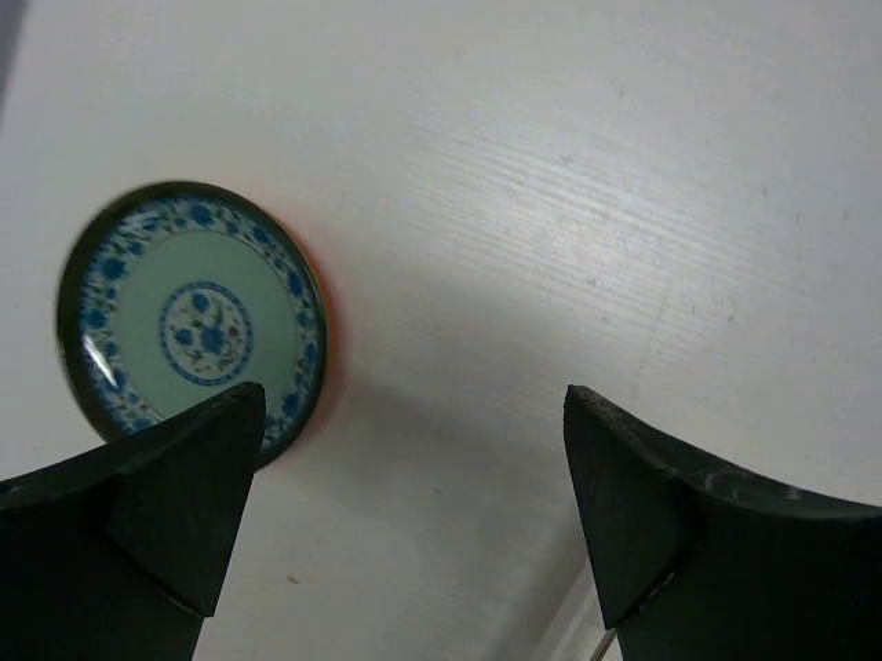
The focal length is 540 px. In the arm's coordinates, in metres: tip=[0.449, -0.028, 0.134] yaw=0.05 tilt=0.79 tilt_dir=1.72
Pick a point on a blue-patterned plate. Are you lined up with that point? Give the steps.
Blue-patterned plate: pixel (190, 296)
Spot straight below the gripper: (447, 343)
Offset right in the picture ≈ -0.131 m
Offset up in the picture ≈ 0.024 m
Picture right, in the arm's axes = (cos(yaw), sin(yaw)) = (cos(0.05), sin(0.05)) = (0.999, 0.050)
Picture up, in the arm's axes = (-sin(yaw), cos(yaw)) = (-0.050, 0.999)
Move = offset right * picture right + offset up * picture up = -0.131 * (0.999, 0.050) + 0.024 * (-0.050, 0.999) = (-0.132, 0.017) m
Goal = tip + move = (0.449, -0.028) + (-0.132, 0.017) = (0.317, -0.011) m
Length of the move = sqrt((-0.132)^2 + 0.017^2) = 0.133 m
Lined up (within 0.02 m)? 0.133 >= 0.02, so no
